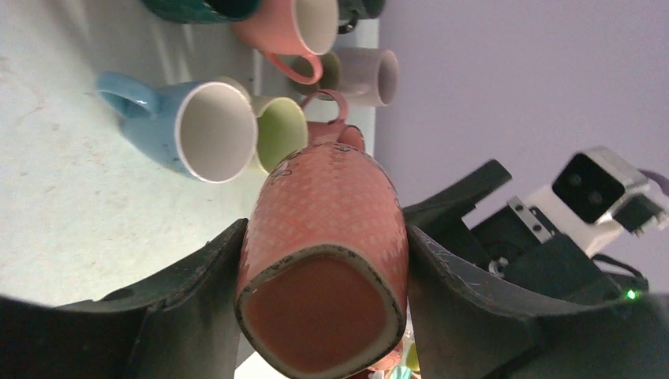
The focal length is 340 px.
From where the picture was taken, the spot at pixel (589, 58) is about 56.5 cm away.
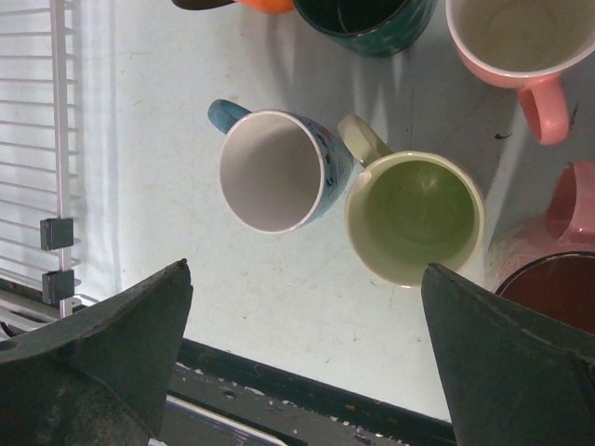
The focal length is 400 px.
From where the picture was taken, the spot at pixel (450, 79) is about 30.5 cm away.
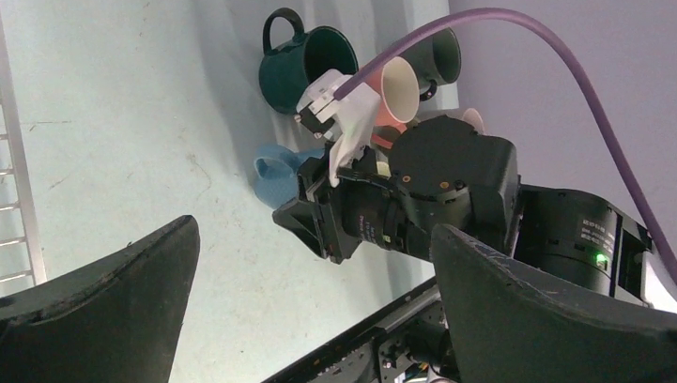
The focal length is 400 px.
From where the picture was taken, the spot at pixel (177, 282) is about 12.7 cm away.
